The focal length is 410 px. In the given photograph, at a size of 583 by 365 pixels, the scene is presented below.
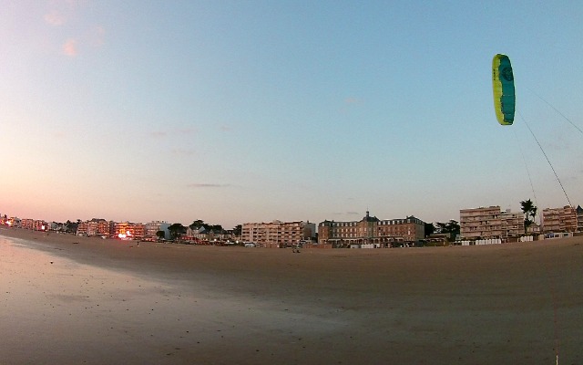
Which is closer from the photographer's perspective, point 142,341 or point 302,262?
point 142,341

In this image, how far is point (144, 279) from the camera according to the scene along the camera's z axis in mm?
21203

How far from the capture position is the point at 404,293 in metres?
15.5

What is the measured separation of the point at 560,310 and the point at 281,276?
49.4 feet

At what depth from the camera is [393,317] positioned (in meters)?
11.1

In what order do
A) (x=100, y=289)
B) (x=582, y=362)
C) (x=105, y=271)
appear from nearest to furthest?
(x=582, y=362), (x=100, y=289), (x=105, y=271)

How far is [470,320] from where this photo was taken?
1027 cm

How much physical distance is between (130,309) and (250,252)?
178ft

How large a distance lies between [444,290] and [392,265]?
13.4 m

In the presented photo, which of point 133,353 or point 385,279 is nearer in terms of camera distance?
point 133,353

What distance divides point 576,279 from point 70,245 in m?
73.5

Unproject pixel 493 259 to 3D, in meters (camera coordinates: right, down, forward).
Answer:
(14.49, 5.53, 29.59)

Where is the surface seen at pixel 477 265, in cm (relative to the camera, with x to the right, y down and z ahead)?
(1157, 518, 2558)

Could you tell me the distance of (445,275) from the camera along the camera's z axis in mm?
21609

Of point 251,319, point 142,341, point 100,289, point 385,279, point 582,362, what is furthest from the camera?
point 385,279

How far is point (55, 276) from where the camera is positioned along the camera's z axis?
20172 millimetres

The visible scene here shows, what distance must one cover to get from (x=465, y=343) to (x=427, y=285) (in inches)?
396

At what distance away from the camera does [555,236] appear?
198 ft

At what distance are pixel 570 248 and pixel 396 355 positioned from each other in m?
30.3

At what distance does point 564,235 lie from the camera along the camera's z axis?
56.9 m

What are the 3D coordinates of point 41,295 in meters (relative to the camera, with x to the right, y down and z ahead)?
(-8.51, 3.83, 14.02)

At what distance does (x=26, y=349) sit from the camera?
24.3 feet

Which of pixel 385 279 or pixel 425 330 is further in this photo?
pixel 385 279
